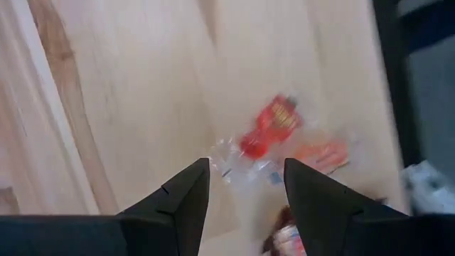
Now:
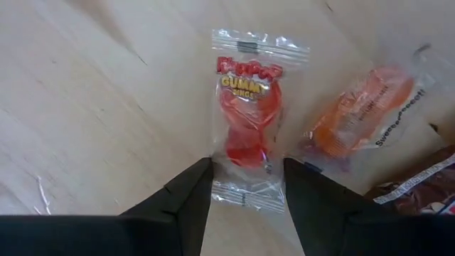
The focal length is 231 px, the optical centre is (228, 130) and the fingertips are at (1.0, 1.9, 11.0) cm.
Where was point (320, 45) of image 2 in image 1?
[316, 110]
